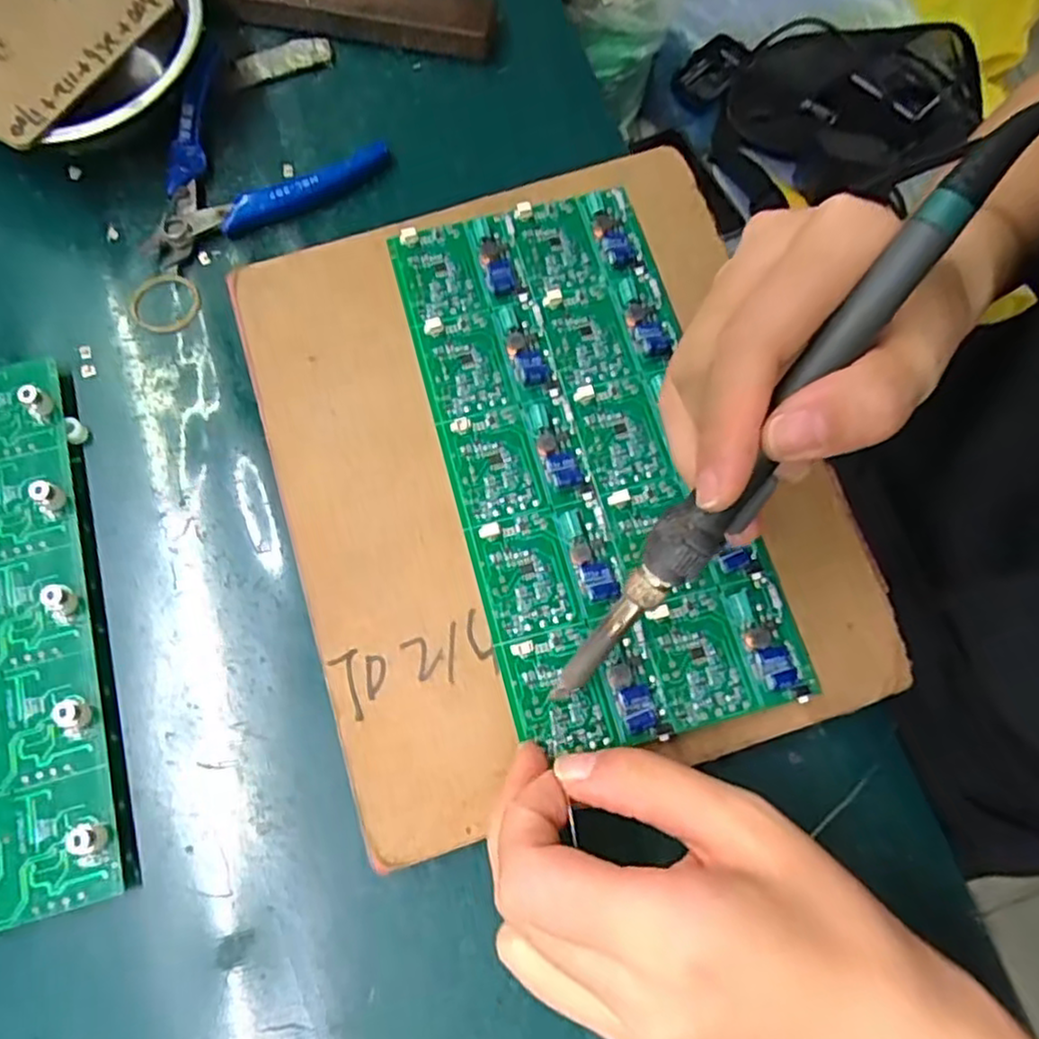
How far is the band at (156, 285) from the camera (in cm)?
33.0
